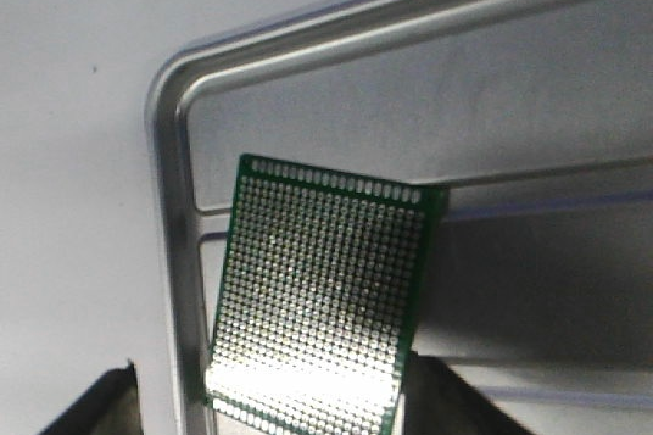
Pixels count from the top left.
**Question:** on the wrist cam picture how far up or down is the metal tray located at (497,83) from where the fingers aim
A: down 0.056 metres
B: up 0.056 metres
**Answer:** B

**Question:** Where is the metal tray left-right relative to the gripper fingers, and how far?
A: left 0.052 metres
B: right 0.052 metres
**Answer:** B

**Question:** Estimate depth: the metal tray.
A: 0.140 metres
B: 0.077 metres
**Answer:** A

